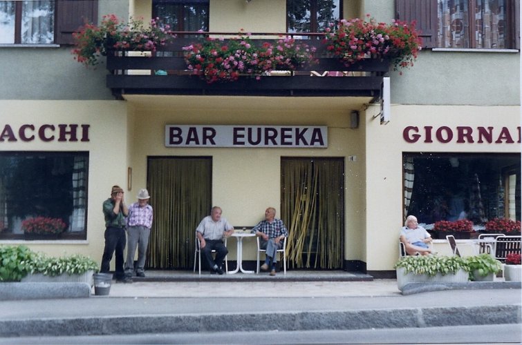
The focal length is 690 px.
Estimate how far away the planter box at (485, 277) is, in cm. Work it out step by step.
Edge pixels: (472, 275), (496, 278)
Actual size ≈ 37.2 cm
Size in pixels = √((496 - 472)² + (278 - 275)²) = 24 px
Distance = focal length · actual size / size in pixels = 690 · 37.2 / 24 = 1069.5 cm
